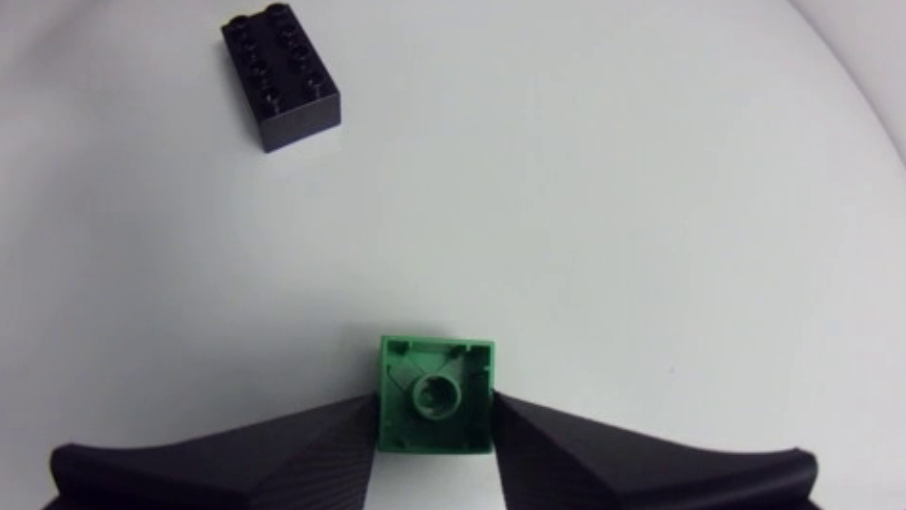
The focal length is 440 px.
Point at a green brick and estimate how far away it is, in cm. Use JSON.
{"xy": [433, 369], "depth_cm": 12.3}
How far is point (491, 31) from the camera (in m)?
0.186
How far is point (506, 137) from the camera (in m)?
0.168
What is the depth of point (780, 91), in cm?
24.3
